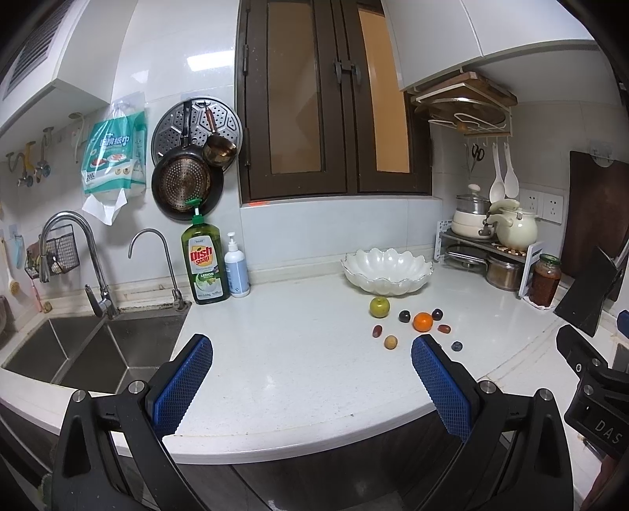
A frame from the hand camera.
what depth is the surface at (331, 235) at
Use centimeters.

Approximately 80.3 centimeters

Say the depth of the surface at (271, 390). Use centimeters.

Approximately 35.7 centimeters

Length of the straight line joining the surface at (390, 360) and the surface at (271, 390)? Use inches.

Approximately 8.7 inches

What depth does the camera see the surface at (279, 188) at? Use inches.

Approximately 30.6 inches

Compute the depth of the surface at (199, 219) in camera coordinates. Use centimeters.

Approximately 60.6 centimeters

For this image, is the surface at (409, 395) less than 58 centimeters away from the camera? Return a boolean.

True

